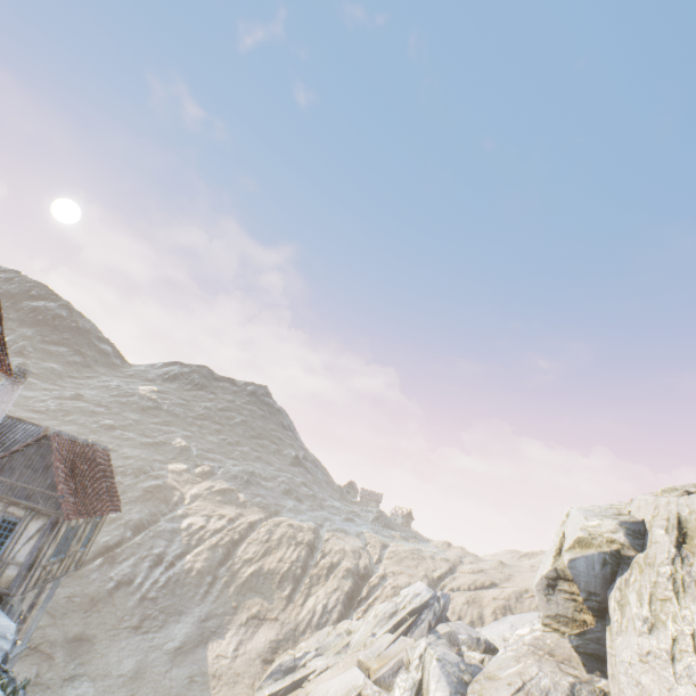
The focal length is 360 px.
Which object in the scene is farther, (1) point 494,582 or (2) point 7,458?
(1) point 494,582

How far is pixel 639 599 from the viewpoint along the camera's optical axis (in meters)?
18.5

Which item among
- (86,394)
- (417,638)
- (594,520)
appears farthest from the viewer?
(86,394)

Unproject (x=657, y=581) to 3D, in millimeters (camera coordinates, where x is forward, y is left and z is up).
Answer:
(18118, -15369, -11634)

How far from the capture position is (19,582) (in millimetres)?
14308

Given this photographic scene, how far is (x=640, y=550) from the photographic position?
20.9 metres

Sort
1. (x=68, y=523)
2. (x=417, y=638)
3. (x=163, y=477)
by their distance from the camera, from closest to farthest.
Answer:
(x=68, y=523) → (x=417, y=638) → (x=163, y=477)

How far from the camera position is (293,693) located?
28.2 m

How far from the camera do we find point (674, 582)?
56.9ft

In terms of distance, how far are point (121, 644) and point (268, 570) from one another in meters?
16.7

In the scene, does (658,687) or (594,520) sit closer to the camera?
(658,687)

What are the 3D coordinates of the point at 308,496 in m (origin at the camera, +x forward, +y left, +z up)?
(79.77, 8.78, -32.61)

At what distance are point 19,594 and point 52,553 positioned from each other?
64.3 inches

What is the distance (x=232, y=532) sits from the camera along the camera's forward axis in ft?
162

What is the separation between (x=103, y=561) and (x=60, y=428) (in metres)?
33.4

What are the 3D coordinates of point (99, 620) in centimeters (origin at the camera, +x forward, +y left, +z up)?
(3083, 2106, -2314)

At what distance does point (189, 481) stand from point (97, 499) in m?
47.2

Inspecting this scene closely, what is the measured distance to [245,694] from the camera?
28.2 metres

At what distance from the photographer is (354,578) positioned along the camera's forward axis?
45448mm

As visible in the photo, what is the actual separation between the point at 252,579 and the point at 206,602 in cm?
569

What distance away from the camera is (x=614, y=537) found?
72.3 ft

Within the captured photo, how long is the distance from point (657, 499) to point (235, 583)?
1565 inches

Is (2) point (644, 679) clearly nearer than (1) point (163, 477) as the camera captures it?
Yes
